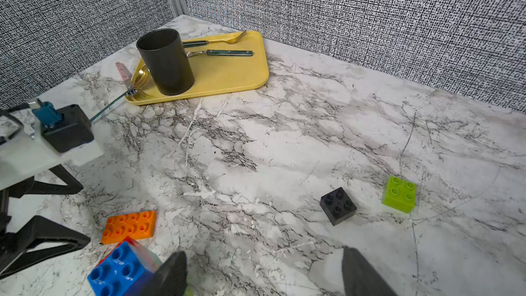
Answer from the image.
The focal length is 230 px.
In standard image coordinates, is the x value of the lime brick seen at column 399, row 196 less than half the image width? no
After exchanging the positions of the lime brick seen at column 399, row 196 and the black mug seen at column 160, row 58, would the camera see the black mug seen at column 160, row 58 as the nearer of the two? yes
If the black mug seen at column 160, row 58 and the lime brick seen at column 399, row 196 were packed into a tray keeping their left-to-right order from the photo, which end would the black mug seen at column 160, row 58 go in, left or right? left
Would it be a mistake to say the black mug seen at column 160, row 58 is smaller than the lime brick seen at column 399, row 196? yes
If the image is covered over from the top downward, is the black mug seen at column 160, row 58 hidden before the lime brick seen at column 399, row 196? yes
